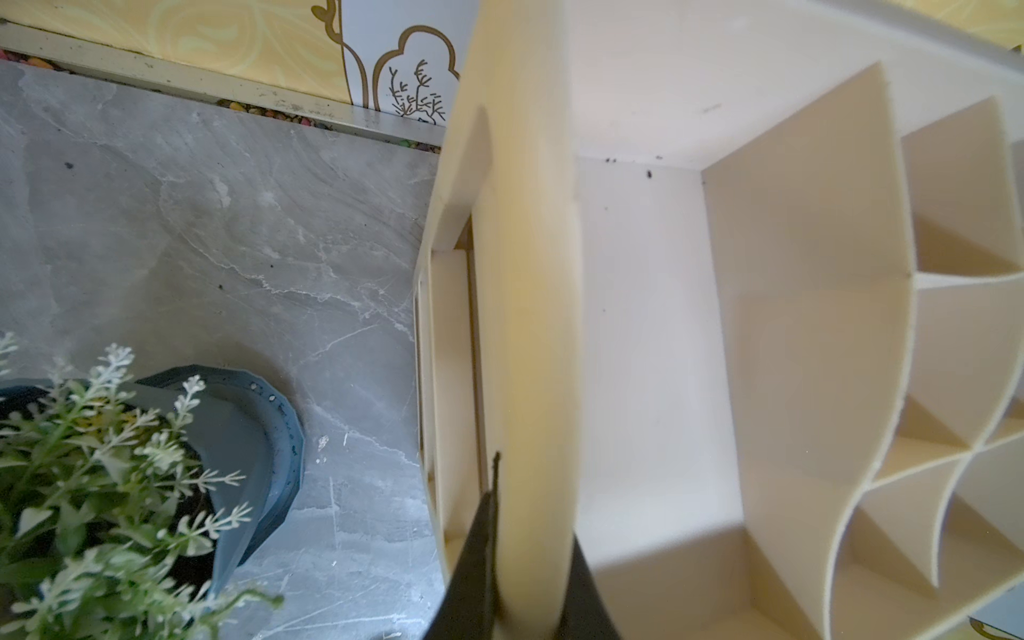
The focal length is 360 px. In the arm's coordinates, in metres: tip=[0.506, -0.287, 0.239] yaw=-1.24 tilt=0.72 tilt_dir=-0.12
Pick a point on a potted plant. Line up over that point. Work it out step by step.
Potted plant: at (129, 527)
Where the gripper would land: (421, 417)
Gap right in the picture ≈ -0.115 m
Gap up in the picture ≈ -0.015 m
Picture right, in the arm's axes = (cos(yaw), sin(yaw)) = (cos(-1.24), sin(-1.24)) = (0.325, -0.946)
Picture up, in the arm's axes = (-sin(yaw), cos(yaw)) = (0.946, 0.325)
Move = gap right × picture right + gap up × picture up = -0.115 × (0.325, -0.946) + (-0.015) × (0.946, 0.325) = (-0.052, 0.104) m
Goal = tip + move = (0.506, -0.287) + (-0.052, 0.104) = (0.454, -0.183) m
Distance to move = √((-0.052)² + 0.104²) = 0.116 m
Lined up already (within 0.02 m)? 0.116 ≥ 0.02, so no
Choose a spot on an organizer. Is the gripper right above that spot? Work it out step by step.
Organizer: at (709, 367)
Where the gripper would land: (421, 417)
Gap right in the picture ≈ 0.100 m
Gap up in the picture ≈ 0.035 m
Picture right, in the arm's axes = (cos(yaw), sin(yaw)) = (cos(-1.24), sin(-1.24)) = (0.325, -0.946)
Picture up, in the arm's axes = (-sin(yaw), cos(yaw)) = (0.946, 0.325)
Move = gap right × picture right + gap up × picture up = 0.100 × (0.325, -0.946) + 0.035 × (0.946, 0.325) = (0.066, -0.083) m
Goal = tip + move = (0.506, -0.287) + (0.066, -0.083) = (0.572, -0.370) m
Distance to move = √(0.066² + (-0.083)²) = 0.106 m
Lined up (within 0.02 m)? 0.106 ≥ 0.02, so no
